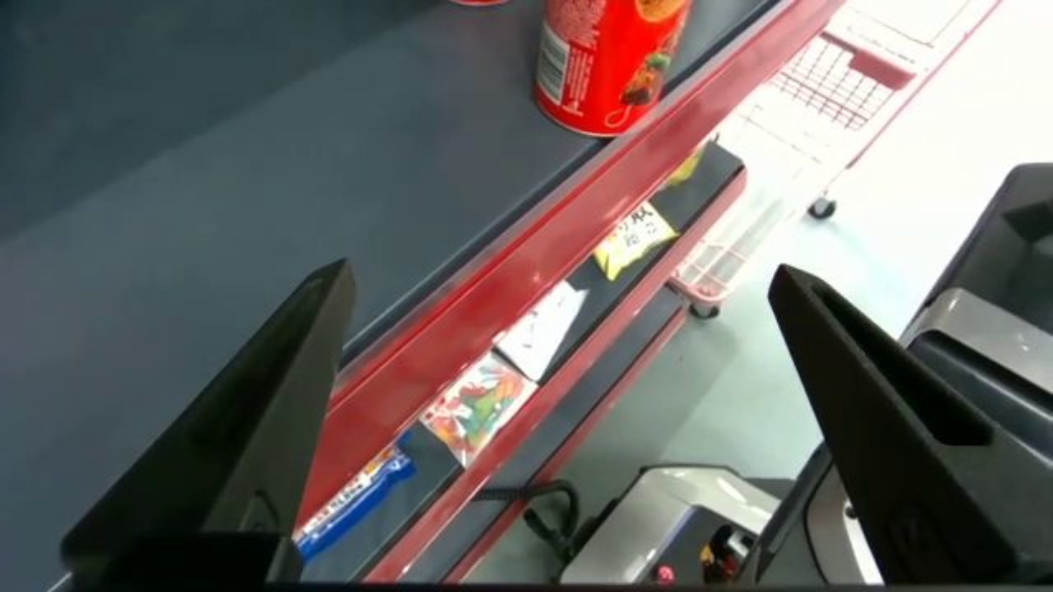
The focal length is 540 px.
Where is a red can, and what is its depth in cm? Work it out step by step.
Position in the image: (609, 38)
Edge pixels: (538, 68), (667, 68)
Apparent size = 667 − 538 = 129 px
Actual size ≈ 6.1 cm
Distance = focal length × actual size ÷ apparent size = 540 × 6.1 ÷ 129 = 25.5 cm
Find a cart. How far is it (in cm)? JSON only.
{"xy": [849, 60], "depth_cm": 70.4}
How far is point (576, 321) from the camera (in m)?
0.68
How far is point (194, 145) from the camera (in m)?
0.25
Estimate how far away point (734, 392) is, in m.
1.23
